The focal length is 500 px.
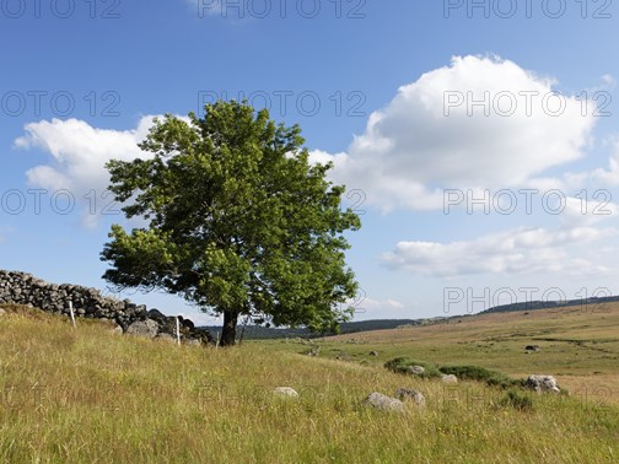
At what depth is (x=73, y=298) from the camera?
28.2m

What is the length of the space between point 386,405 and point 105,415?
5.67m

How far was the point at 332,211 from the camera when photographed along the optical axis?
27.8 meters

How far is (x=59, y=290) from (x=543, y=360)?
229 ft

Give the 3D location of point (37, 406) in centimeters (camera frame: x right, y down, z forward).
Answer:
(-398, 256, 735)

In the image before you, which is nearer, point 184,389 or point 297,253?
point 184,389

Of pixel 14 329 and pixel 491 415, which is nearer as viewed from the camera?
pixel 491 415

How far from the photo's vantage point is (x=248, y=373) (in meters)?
15.5

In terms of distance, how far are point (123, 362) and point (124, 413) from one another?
6.14 metres

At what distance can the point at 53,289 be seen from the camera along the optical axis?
28.1 m

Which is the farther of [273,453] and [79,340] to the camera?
[79,340]

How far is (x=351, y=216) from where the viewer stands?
93.8 feet

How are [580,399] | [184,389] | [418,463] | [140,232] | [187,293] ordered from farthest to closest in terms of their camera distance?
[187,293] > [140,232] > [580,399] > [184,389] > [418,463]

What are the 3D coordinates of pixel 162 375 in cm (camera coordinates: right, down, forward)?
(-369, 360, 1259)

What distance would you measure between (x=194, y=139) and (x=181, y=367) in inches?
615

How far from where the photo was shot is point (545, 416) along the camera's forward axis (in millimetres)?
12596

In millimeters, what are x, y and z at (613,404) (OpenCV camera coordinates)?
(11561, 6563, 18749)

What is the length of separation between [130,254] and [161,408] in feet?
53.6

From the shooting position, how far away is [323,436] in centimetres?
703

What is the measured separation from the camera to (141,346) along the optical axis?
681 inches

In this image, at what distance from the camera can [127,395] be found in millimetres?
9047

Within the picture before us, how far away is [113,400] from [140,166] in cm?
2029

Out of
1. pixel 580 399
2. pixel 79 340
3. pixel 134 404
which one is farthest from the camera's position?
pixel 580 399
